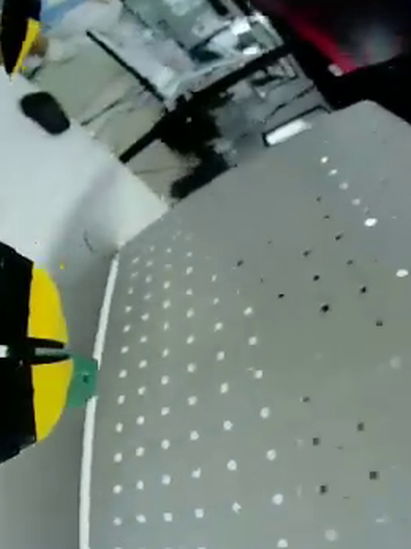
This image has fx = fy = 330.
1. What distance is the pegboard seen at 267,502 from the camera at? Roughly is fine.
around 14 centimetres
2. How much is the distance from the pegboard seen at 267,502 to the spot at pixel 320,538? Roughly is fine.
around 4 centimetres
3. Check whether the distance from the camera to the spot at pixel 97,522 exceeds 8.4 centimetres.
yep
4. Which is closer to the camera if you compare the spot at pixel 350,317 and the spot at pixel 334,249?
the spot at pixel 350,317
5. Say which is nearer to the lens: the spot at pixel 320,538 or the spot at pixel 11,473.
the spot at pixel 320,538
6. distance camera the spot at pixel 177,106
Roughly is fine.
around 84 centimetres
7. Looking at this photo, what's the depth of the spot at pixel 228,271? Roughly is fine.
around 27 centimetres
